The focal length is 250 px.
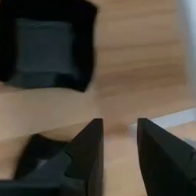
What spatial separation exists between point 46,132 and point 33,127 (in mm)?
13

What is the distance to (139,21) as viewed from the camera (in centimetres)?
28.5

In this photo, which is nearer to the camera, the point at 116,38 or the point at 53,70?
the point at 53,70

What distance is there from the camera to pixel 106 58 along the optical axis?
27.2cm

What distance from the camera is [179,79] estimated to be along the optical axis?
11.77 inches

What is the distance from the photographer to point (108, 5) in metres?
0.27

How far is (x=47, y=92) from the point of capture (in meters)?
0.25

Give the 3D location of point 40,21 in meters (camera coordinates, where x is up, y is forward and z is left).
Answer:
(0.077, 0.249, 0.057)

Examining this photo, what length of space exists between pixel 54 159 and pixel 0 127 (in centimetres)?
19.0

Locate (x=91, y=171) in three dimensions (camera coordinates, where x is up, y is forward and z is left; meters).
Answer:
(-0.019, 0.065, 0.002)

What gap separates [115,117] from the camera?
10.78 inches

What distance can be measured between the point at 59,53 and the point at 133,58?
0.273 ft

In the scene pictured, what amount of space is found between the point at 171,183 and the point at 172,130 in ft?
0.77

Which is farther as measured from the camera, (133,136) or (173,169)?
(133,136)

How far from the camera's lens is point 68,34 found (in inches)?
10.13

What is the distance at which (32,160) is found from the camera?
22.5cm

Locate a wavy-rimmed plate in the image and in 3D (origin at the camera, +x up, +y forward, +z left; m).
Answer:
[45, 38], at (0.060, 0.251, 0.053)
